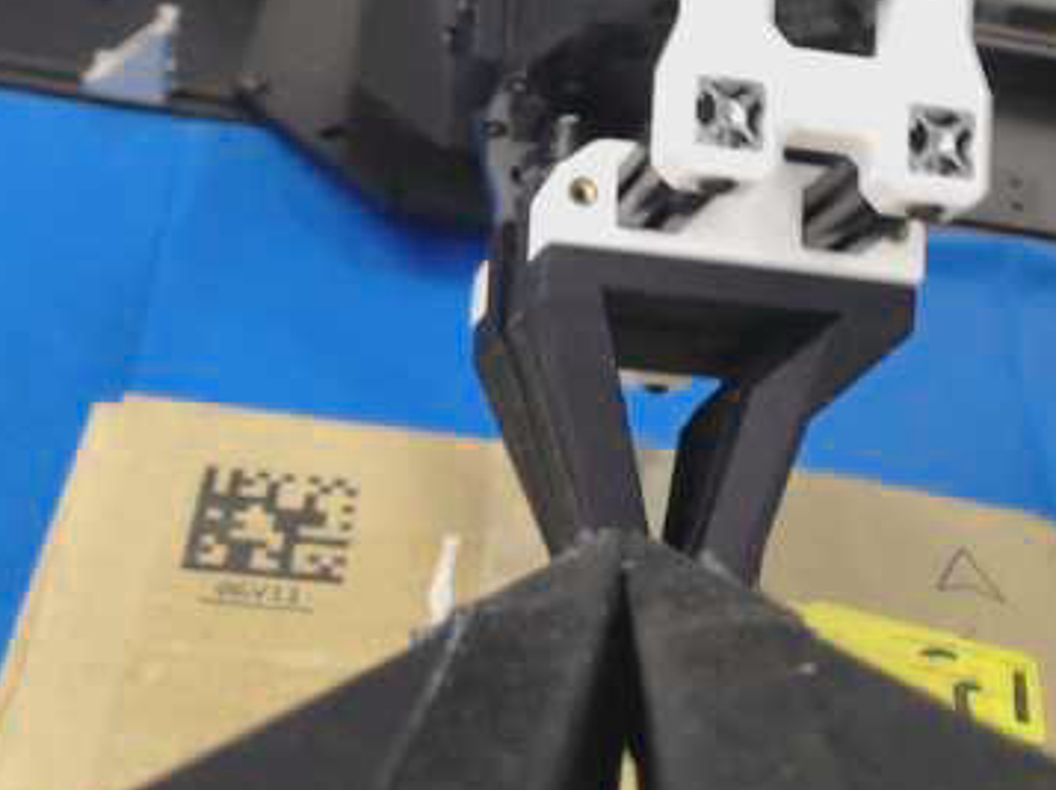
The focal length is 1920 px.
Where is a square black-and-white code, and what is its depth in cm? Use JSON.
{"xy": [261, 525], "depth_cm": 37.1}
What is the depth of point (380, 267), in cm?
64.3
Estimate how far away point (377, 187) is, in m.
0.652
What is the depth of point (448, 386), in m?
0.599
